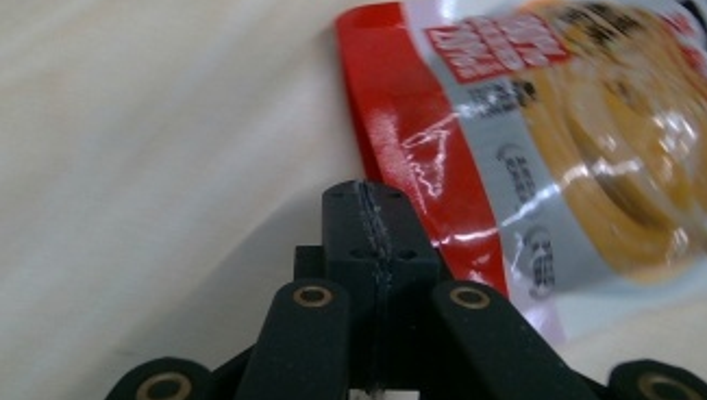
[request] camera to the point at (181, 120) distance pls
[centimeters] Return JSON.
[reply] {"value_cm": 11.7}
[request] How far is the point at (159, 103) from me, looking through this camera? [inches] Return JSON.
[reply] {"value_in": 4.6}
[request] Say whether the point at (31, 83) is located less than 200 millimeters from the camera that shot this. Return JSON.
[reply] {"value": true}
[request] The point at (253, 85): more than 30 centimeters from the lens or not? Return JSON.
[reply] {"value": false}
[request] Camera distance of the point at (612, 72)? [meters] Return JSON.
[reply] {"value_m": 0.135}
